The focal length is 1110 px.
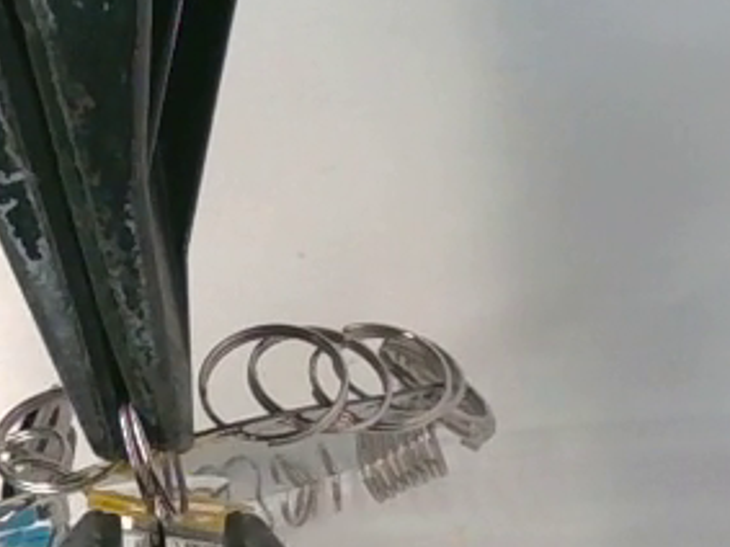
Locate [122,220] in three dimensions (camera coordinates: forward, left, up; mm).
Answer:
(128, 28, 6)

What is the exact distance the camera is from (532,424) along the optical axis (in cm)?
34.5

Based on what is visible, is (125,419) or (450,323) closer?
(125,419)

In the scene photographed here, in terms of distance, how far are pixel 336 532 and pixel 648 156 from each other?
15.1 cm

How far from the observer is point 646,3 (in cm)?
38.0

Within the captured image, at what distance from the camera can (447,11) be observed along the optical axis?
37.7cm

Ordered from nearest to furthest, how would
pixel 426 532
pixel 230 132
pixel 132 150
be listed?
pixel 132 150, pixel 426 532, pixel 230 132

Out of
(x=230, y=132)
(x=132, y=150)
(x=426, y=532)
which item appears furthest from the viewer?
(x=230, y=132)

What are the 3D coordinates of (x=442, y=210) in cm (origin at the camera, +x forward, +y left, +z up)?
(36.0, -2.2, 1.9)

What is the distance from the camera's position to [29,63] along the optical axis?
0.121 m

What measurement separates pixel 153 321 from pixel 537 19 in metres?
0.269

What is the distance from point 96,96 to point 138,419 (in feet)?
0.144

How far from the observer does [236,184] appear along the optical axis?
0.360 m

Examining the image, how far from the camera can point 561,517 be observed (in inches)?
13.34

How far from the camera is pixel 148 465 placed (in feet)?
0.487

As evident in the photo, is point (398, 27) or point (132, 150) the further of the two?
point (398, 27)

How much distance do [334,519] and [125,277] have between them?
21.8 cm

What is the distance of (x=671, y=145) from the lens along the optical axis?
0.369 metres

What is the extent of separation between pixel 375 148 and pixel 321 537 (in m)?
0.124

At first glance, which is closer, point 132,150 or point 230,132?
point 132,150

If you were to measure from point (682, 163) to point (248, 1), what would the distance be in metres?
0.146

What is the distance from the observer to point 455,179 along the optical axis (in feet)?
1.191

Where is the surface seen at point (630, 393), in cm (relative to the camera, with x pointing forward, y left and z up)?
(34.9, -7.8, -3.7)
